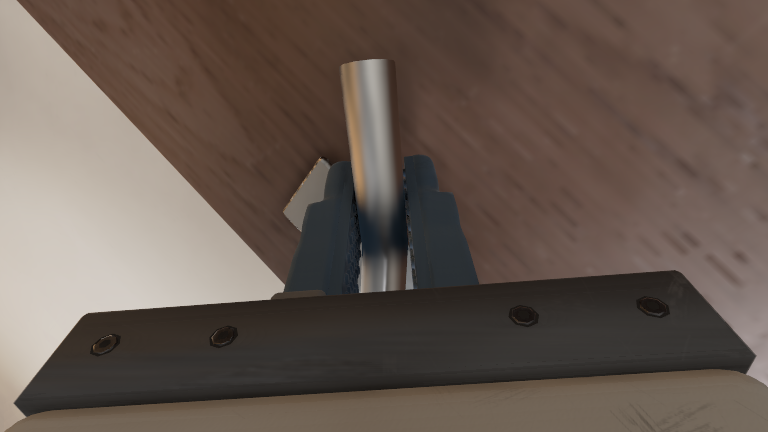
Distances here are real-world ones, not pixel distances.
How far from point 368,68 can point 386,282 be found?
0.064m

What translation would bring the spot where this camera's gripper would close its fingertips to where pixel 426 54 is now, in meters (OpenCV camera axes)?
(0.017, -0.051, 0.007)

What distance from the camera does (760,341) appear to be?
0.152 m

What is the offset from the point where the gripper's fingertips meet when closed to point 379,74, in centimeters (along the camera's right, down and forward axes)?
(-0.1, -2.7, -4.3)

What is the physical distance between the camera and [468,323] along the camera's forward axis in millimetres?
70

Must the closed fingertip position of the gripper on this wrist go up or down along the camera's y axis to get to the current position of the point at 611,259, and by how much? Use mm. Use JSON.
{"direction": "down", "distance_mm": 30}

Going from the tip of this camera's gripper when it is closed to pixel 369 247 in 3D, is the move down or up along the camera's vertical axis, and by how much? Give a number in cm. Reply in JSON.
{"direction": "down", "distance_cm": 2.3}

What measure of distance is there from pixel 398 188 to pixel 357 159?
15mm

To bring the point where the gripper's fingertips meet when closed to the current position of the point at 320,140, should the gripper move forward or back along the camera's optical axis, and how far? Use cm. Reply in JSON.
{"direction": "forward", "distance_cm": 4.2}

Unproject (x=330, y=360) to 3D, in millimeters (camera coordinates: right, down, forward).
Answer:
(-8, 22, 66)

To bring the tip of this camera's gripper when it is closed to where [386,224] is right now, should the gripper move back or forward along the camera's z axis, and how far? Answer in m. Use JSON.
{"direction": "back", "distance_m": 0.035}

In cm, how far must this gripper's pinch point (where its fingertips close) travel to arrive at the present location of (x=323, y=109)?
5.8

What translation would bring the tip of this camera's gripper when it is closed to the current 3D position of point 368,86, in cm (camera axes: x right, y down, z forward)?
(-0.4, -2.3, -4.3)

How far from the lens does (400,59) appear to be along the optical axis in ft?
0.576

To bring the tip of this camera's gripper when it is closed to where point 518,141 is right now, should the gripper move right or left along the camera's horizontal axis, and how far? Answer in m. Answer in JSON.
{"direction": "right", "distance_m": 0.053}

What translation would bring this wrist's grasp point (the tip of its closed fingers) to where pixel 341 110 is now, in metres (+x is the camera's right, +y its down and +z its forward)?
(-0.019, -0.035, 0.031)

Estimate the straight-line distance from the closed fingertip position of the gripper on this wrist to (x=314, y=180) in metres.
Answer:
0.056

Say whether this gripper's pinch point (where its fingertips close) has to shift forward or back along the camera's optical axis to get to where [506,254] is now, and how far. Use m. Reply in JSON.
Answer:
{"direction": "forward", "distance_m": 0.019}

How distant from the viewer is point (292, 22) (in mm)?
191
